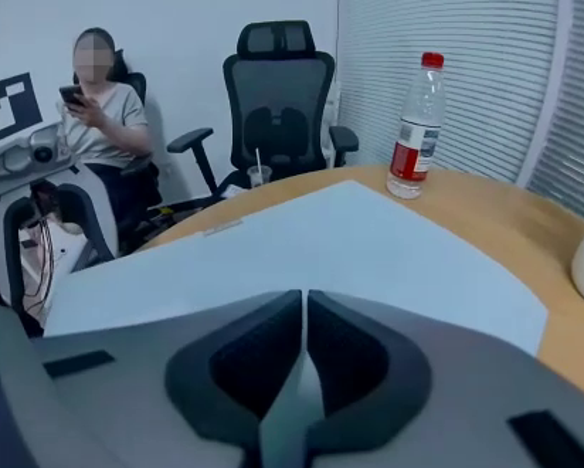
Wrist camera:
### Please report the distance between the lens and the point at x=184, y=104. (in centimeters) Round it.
~109 centimeters.

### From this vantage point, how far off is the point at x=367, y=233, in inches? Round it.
~7 inches.

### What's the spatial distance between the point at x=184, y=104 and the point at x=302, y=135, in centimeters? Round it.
~80 centimeters.

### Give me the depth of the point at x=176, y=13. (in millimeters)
~717 millimeters.

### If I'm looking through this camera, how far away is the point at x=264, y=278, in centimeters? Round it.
~15 centimeters.

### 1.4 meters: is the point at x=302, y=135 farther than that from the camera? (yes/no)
No.

